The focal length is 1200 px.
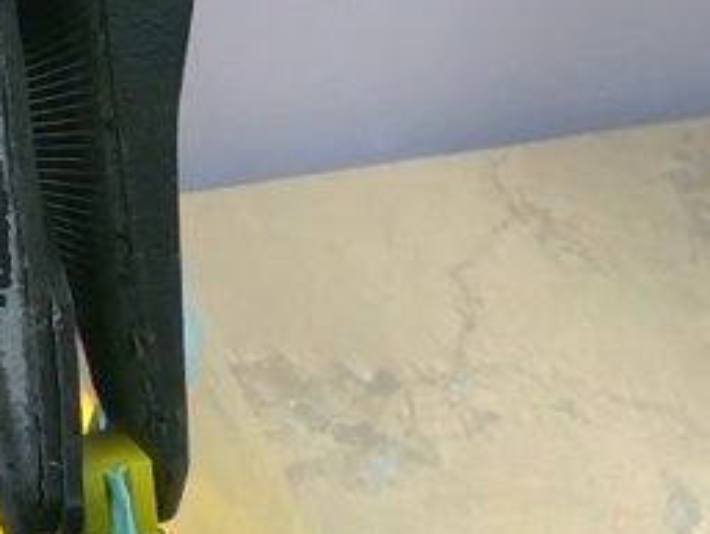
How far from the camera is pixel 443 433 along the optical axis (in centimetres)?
55.1

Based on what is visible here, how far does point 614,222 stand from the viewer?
689 millimetres

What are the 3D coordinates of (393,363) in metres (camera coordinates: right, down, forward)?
(0.016, 0.047, 0.586)

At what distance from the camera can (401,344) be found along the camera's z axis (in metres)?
0.60

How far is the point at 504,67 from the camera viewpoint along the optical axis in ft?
2.48

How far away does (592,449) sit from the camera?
0.55 m

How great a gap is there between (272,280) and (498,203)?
14.5 cm

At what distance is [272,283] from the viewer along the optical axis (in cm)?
63.2

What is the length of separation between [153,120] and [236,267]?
1.713ft

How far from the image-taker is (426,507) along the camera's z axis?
51.5 cm

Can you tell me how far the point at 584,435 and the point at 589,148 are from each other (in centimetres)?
24.6

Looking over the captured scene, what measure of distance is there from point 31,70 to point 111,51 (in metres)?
0.01

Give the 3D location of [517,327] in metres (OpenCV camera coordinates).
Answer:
(0.077, 0.031, 0.614)

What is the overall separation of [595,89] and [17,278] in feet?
2.30

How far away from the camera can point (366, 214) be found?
2.251ft

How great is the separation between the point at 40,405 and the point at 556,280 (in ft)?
1.79

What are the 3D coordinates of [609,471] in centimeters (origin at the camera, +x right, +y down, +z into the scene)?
(10.6, 8.8, 53.8)

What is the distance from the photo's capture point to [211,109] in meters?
0.71
